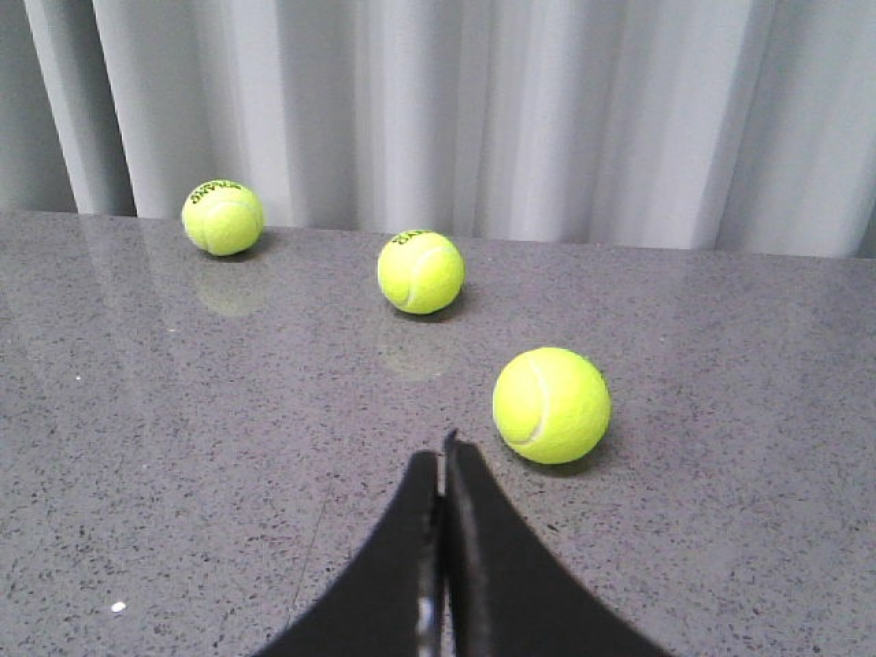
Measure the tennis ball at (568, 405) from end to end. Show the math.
True size ~ 6.6 cm
Opposite edges: (493, 405), (611, 405)
Size in the image = 611 - 493 = 118 px
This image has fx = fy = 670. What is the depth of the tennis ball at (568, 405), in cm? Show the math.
Distance = focal length * true size / size in the image = 670 * 6.6 / 118 = 37.5 cm
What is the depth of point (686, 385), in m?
0.469
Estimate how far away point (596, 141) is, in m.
0.646
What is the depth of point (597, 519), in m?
0.364
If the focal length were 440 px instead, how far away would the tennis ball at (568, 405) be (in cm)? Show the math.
Distance = focal length * true size / size in the image = 440 * 6.6 / 118 = 24.6 cm
